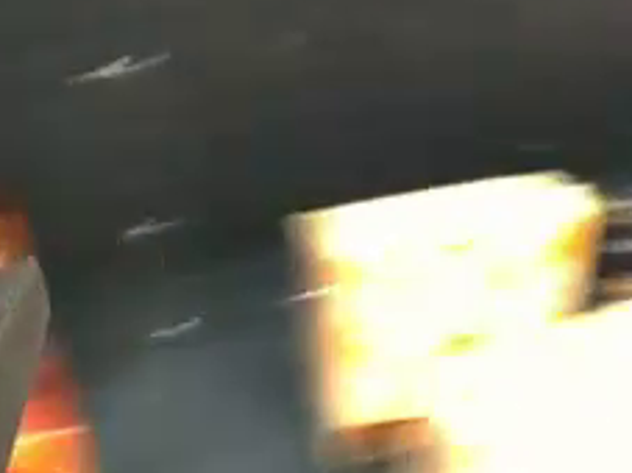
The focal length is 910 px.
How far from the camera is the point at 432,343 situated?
440 mm

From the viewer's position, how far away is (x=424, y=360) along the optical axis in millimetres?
444

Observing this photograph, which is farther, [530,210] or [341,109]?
[341,109]

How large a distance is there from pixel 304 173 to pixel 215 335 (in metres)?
0.118

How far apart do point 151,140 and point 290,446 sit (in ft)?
0.658

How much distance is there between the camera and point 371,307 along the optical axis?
1.385ft

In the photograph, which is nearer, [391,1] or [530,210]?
[530,210]

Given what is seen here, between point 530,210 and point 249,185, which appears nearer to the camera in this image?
point 530,210

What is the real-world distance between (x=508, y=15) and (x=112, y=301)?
0.304 meters

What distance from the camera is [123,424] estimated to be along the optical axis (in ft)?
1.693

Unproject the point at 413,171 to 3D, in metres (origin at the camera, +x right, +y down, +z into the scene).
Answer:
(0.063, -0.041, 0.597)

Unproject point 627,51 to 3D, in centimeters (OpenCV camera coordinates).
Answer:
(20.2, -11.9, 60.1)

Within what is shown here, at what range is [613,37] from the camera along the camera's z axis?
59.1cm

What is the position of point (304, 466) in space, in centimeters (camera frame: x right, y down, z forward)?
(-0.6, 12.7, 49.2)

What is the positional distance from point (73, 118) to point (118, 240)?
0.267 feet

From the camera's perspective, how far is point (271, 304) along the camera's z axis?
0.608 m

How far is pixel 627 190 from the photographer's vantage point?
655 mm

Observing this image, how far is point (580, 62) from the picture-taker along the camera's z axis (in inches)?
23.35

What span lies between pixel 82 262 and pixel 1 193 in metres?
0.065

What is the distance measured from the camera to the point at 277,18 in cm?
53.7

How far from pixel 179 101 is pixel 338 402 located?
21.0cm
